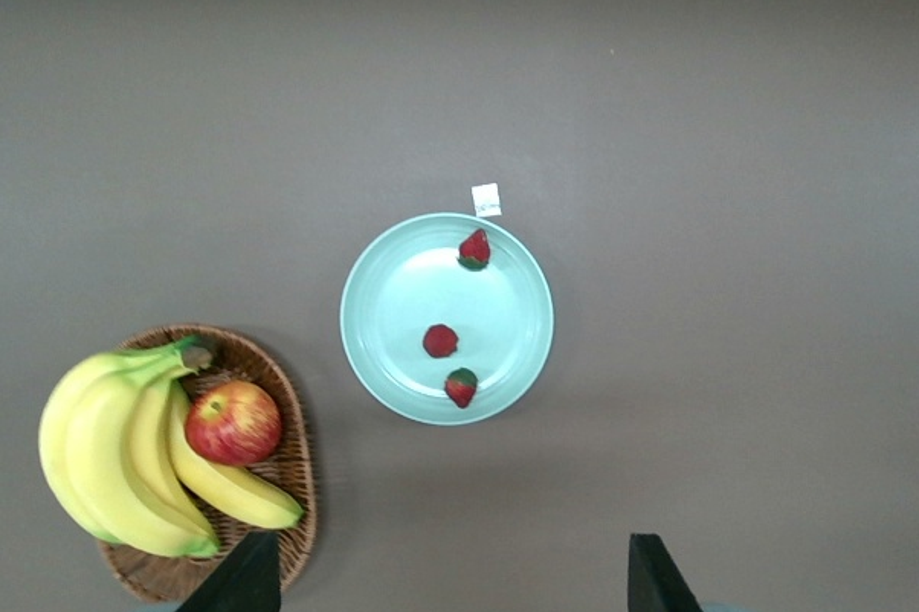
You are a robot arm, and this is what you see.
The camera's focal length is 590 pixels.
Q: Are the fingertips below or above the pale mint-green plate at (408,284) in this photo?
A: below
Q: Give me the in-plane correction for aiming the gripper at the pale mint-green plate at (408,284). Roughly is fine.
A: left by 72 millimeters; up by 63 millimeters
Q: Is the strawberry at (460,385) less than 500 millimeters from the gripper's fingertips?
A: yes
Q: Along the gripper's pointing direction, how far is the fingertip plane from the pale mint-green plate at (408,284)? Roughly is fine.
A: roughly 410 millimeters
